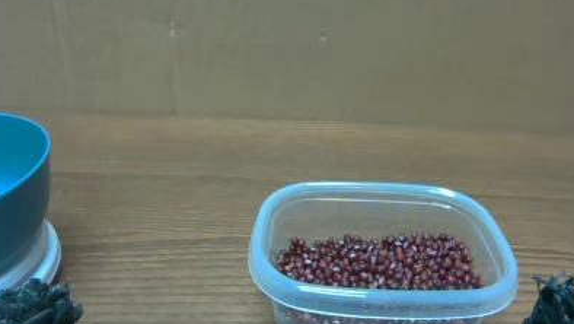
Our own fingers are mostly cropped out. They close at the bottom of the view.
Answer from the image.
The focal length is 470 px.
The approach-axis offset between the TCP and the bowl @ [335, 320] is 4.9 inches.
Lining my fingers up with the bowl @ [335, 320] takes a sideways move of 0.6 inches to the right.
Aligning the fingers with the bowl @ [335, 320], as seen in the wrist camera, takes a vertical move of 5.1 inches down.
